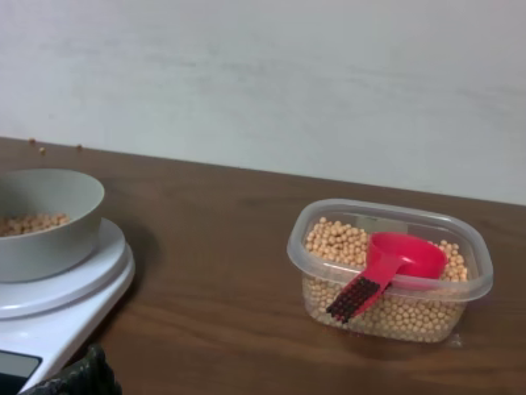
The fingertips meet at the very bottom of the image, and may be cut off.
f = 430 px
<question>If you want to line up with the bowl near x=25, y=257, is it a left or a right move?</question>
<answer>Left.</answer>
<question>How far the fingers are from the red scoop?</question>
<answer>Approximately 22.3 cm.</answer>
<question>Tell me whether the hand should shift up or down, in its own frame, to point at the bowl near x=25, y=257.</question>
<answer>Down.</answer>
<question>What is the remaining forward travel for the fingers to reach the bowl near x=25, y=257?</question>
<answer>Approximately 18.7 cm.</answer>
